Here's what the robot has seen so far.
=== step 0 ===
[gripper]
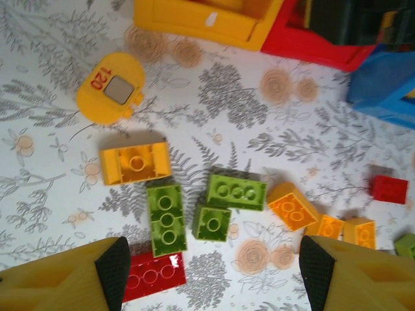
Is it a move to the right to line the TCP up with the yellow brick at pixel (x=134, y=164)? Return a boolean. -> false
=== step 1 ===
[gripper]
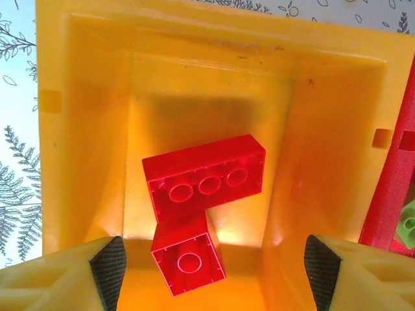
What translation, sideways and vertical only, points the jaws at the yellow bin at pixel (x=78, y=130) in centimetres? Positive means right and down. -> (-4.6, -4.3)
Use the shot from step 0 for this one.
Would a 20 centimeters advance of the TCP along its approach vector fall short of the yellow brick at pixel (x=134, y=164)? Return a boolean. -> false
